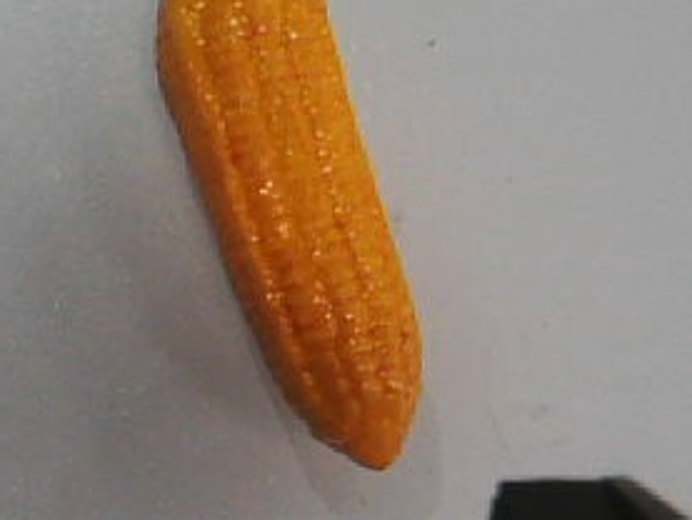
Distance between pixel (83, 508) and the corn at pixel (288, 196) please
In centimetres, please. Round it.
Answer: About 10 centimetres apart.
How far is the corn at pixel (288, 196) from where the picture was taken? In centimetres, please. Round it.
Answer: Close to 29 centimetres.
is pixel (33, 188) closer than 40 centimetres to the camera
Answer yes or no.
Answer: yes
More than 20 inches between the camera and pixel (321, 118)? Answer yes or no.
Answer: no
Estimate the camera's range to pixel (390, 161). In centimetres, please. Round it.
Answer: Estimated at 34 centimetres.
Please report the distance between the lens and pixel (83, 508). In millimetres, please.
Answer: Pixel (83, 508) sits about 307 millimetres away.
